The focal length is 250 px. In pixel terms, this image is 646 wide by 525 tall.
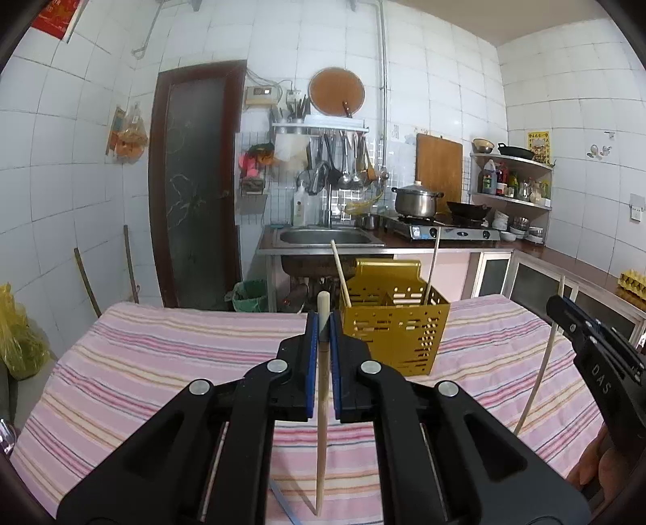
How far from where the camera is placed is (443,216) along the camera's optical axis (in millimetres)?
1578

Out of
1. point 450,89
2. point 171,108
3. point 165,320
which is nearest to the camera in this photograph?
point 165,320

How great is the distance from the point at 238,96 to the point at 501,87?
2392 mm

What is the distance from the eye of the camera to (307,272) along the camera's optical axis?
119.0 cm

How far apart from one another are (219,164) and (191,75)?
71.9cm

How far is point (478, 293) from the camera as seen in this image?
1319mm

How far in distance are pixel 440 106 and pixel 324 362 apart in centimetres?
206.4

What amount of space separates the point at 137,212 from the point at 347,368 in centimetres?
188.6

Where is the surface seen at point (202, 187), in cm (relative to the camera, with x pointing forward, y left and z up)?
(144.3, 78.5, 45.2)

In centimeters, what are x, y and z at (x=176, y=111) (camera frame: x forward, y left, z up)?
(124.4, 98.2, 97.5)

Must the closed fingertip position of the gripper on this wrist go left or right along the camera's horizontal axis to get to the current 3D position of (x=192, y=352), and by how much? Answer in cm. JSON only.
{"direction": "left", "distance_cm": 22.3}

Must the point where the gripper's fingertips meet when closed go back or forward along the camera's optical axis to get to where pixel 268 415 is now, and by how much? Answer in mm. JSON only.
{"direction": "back", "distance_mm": 77}

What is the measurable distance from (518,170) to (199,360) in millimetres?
2354

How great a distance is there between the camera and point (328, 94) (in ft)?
4.46

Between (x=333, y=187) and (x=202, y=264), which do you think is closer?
(x=333, y=187)

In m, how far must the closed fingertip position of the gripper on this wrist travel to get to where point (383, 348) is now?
0.23

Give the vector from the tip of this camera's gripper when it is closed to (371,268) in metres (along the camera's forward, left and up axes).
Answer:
(0.241, -0.074, 0.018)

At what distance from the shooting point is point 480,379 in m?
0.31

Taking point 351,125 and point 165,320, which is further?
point 351,125

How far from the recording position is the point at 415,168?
63.48 inches

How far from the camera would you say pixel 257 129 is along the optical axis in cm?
137.3

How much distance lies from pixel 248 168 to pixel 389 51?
4.457ft

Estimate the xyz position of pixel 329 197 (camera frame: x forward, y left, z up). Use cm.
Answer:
(149.0, -4.0, 36.4)

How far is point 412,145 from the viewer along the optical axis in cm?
156.9

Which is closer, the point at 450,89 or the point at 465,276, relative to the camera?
the point at 465,276

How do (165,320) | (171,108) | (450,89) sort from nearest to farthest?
(165,320) → (171,108) → (450,89)

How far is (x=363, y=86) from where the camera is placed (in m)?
1.38
